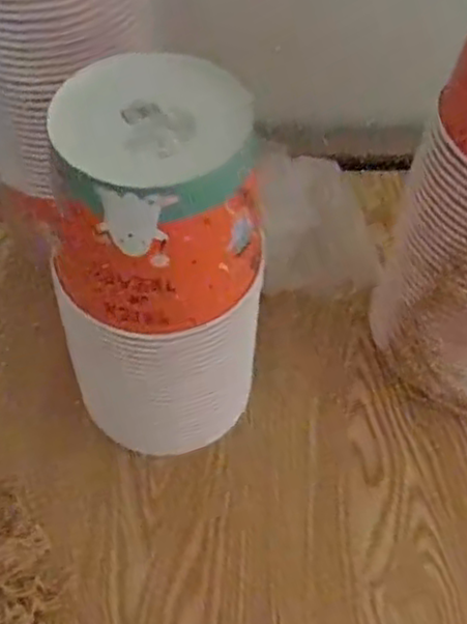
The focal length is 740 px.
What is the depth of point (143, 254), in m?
0.517
